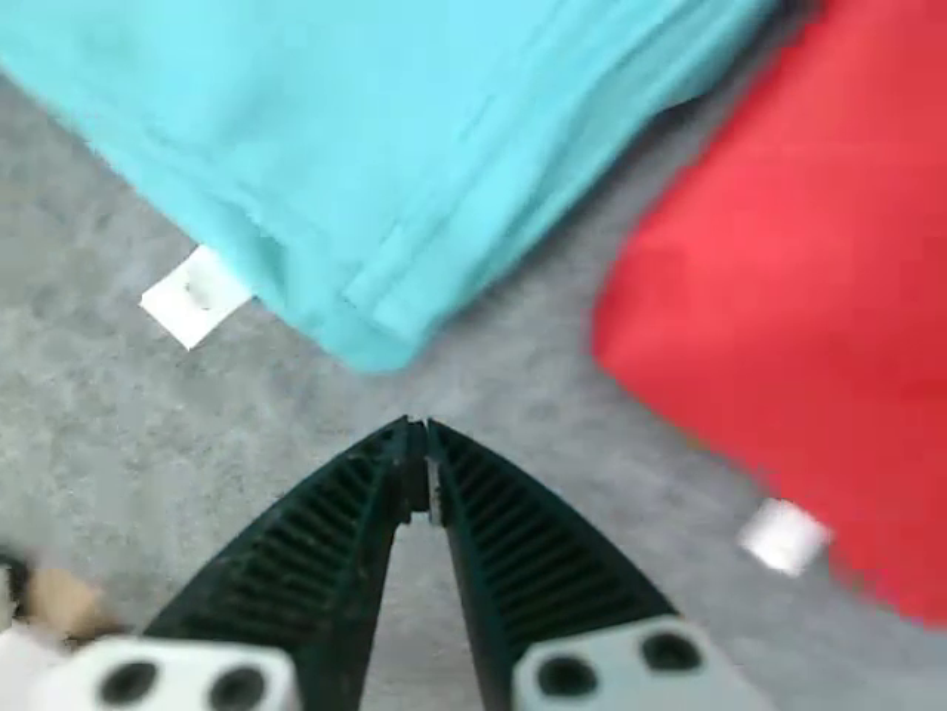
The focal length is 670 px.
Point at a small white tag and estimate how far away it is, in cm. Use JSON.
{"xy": [194, 296], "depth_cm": 16.8}
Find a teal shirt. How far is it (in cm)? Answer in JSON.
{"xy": [372, 134], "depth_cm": 13.8}
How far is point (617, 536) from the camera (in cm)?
19.7
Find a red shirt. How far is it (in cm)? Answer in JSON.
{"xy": [799, 328], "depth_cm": 13.8}
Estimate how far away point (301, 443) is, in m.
0.19
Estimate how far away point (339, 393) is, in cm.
17.8
